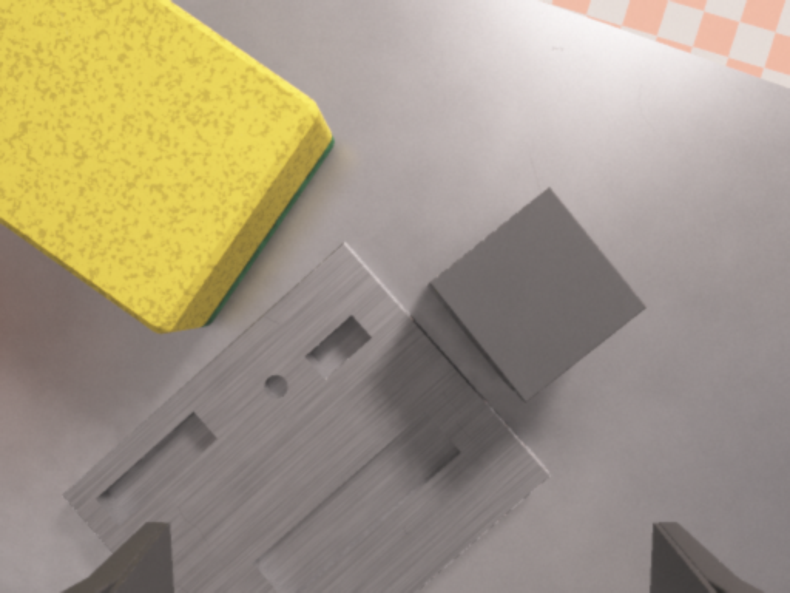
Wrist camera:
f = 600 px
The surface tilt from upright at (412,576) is 90°.
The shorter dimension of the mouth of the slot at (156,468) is 1.1 cm.
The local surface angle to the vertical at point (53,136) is 90°.
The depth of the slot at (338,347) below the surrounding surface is 1.0 cm.
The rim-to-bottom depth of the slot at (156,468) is 0.7 cm.
